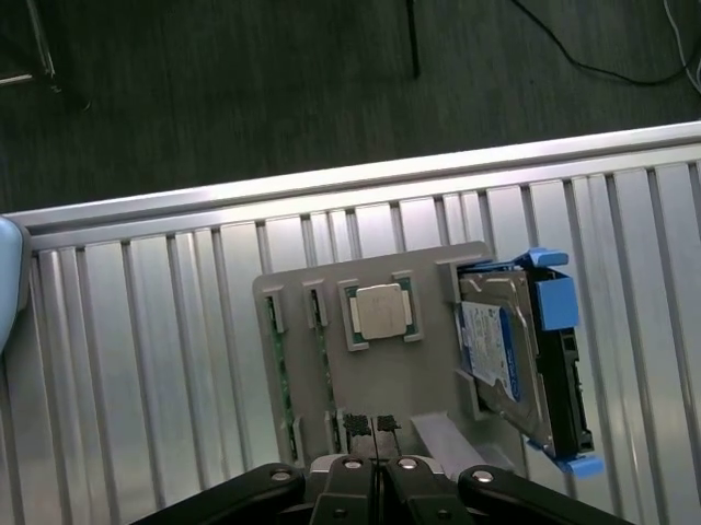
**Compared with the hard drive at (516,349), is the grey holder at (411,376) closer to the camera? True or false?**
false

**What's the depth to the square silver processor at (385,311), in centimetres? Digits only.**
36.0

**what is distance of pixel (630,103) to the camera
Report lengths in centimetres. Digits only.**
128.3

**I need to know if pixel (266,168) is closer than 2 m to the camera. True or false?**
true

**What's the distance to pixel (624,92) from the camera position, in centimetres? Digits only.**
128.5

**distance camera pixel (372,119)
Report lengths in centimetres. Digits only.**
123.8

